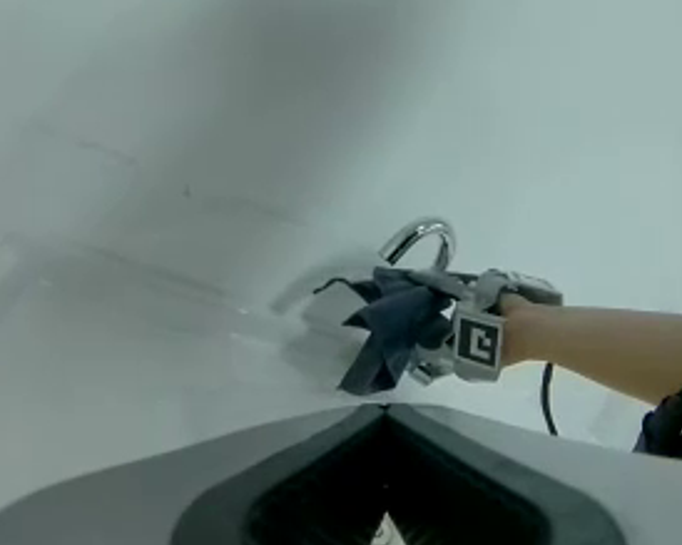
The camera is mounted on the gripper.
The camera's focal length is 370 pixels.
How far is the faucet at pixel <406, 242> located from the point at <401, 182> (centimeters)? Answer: 9 cm
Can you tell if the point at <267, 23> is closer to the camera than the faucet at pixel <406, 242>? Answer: Yes
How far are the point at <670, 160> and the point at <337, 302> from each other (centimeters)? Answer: 91 cm
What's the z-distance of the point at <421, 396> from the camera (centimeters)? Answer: 62 cm
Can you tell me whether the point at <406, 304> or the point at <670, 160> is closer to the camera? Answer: The point at <406, 304>
